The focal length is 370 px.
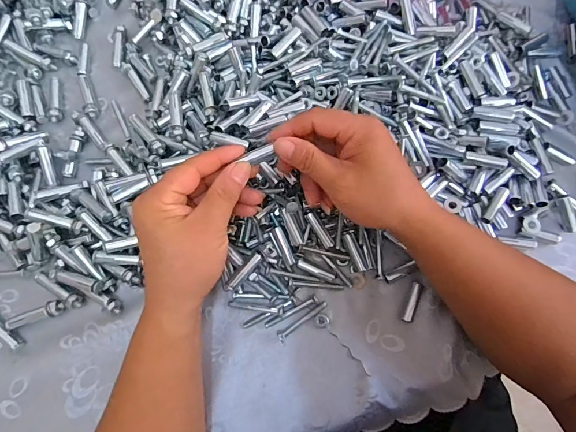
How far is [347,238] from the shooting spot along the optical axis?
1.176 ft

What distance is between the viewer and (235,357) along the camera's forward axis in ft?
1.148

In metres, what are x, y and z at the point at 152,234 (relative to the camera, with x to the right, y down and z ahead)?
(-0.098, 0.013, 0.264)

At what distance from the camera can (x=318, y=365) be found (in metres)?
0.344

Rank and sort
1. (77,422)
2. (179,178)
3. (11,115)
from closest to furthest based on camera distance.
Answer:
(179,178)
(77,422)
(11,115)

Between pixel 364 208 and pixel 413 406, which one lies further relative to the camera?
pixel 413 406

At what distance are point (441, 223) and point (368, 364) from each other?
0.502ft

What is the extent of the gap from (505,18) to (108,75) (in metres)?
0.455

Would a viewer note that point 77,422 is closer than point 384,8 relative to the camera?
Yes

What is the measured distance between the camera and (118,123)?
403 millimetres

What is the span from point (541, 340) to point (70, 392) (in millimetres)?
407

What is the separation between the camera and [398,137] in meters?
0.367

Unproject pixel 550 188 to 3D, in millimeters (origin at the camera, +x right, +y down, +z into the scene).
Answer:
(270, -28, 376)

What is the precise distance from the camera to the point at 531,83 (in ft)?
1.332

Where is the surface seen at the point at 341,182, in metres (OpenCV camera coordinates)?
(0.040, -0.026, 0.279)

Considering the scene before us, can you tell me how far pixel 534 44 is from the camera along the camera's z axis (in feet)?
1.371

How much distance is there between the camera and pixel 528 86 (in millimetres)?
406

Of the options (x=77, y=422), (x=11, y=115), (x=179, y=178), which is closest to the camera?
(x=179, y=178)

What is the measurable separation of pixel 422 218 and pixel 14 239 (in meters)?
0.377

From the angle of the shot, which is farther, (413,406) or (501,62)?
(501,62)

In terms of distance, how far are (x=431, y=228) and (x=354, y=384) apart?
0.539 feet

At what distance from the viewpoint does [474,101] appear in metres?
0.375

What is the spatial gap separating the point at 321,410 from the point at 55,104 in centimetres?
42.5
